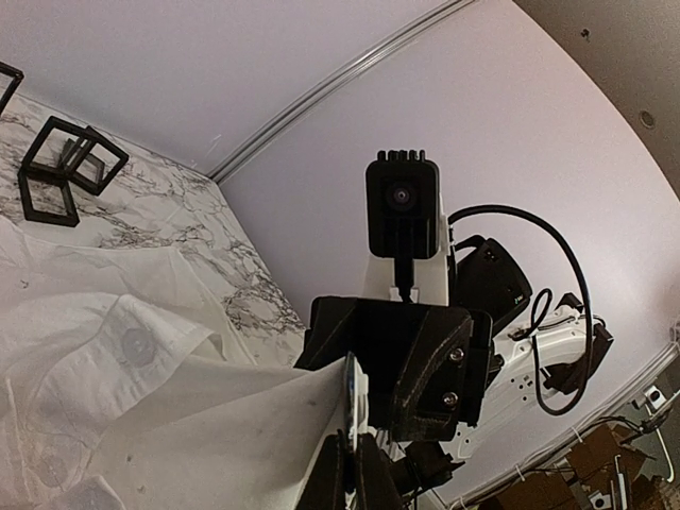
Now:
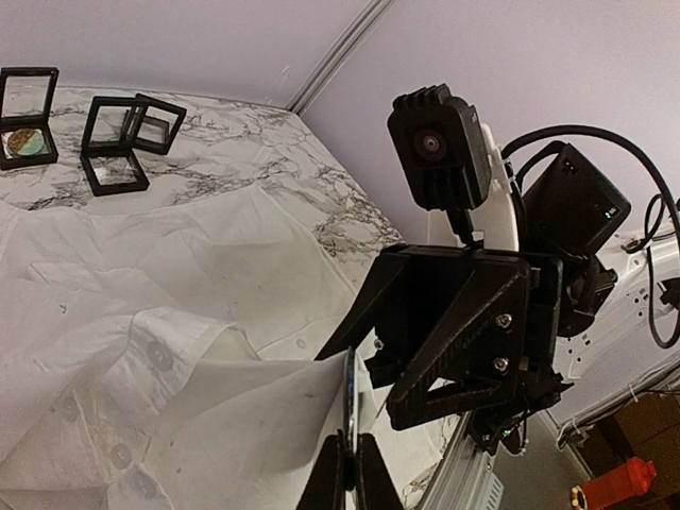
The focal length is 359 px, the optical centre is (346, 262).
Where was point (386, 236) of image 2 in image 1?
[285, 317]
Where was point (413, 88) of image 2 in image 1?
[332, 179]
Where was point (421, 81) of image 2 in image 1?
[340, 173]
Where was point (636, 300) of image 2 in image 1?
[521, 386]
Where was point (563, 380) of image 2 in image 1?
[453, 460]
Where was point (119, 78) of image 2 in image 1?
[67, 102]
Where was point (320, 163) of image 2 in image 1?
[232, 236]
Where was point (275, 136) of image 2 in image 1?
[195, 201]
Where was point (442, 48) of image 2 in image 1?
[366, 146]
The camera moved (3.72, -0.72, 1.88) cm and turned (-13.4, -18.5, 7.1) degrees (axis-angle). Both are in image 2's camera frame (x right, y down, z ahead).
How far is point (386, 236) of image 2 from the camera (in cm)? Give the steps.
Same point in image 1: (285, 317)
Lens distortion: small
Corrected for the turn = (285, 317) rotated by (13.4, 18.5, -7.1) degrees = (404, 232)
Parallax in x = 404 - 386 = 18 px
Pixels from centre = 404 - 346 = 58 px
Depth = (focal length * move right - pixels from centre * move ahead) / parallax = (359 * 3.72 - 58 * 1.88) / 18 = (1335.48 - 109.04) / 18 = 1226.44 / 18 = 68.1 cm
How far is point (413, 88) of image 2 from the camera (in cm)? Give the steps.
Same point in image 1: (332, 179)
Lens distortion: too large to triangulate
Estimated depth ≈ 70.2 cm
